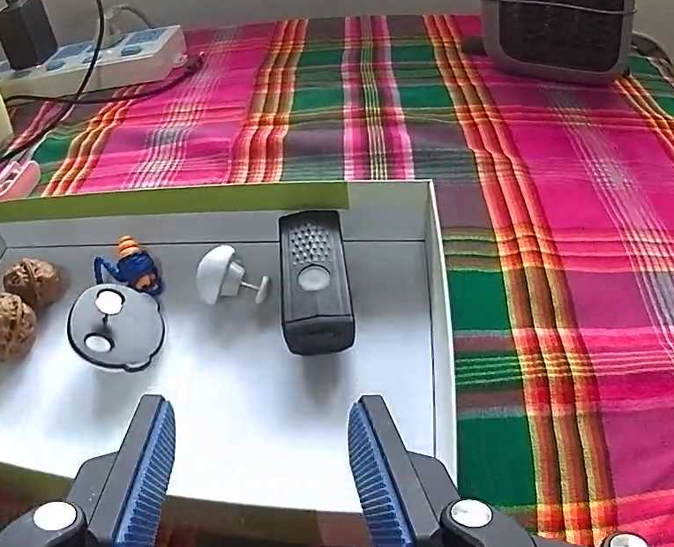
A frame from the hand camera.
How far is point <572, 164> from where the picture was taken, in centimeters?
Approximately 30.0 cm
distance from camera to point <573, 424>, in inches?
Approximately 7.3 in
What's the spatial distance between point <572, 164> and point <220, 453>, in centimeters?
Approximately 25.2 cm
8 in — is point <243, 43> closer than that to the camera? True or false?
False
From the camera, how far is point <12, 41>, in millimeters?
Approximately 418 mm
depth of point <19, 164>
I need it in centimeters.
Approximately 35.2 cm
